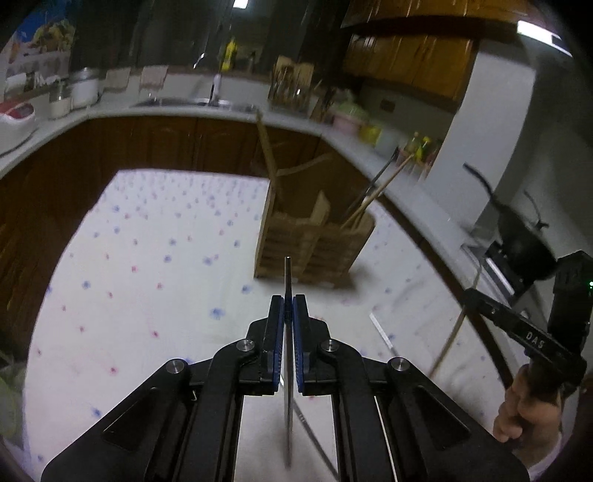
> Give a pixel on the dotted tablecloth, and its distance along the optical axis in millimetres.
(148, 259), 301 mm
